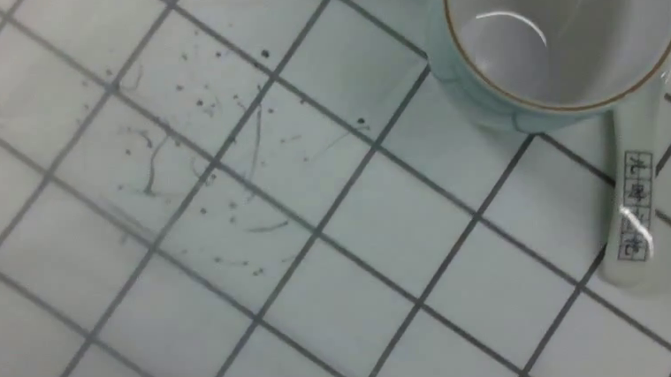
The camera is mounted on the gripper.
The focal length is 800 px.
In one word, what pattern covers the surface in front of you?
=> Grid
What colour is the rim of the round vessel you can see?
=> Brown
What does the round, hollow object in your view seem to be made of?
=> It seems to be made of glazed ceramic.
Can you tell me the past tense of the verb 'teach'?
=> Taught
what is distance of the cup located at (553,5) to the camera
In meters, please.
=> 0.317 meters
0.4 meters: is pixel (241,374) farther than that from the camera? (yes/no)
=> no
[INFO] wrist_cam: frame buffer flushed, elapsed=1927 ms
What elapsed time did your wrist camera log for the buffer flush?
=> 1927 ms
